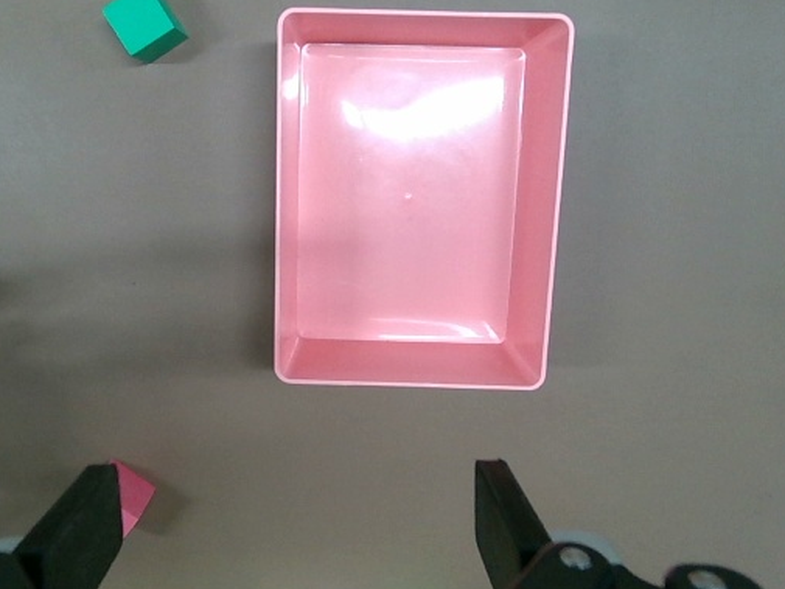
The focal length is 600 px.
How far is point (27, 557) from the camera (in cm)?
11.3
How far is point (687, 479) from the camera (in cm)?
65.1
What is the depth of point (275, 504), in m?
0.673
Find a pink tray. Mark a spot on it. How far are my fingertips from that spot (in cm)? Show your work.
Where the fingertips would meet: at (298, 470), depth ≈ 16.4 cm
Pink tray: at (543, 204), depth ≈ 53.6 cm
Ahead = object depth − fingertip depth = 53.6 − 16.4 = 37.2 cm
Right of the fingertips ≈ 19.4 cm
Down from the fingertips ≈ -10.1 cm
Total distance = √(ahead² + right² + down²) = √(37.2² + 19.4² + (-10.1)²) = 43.2 cm
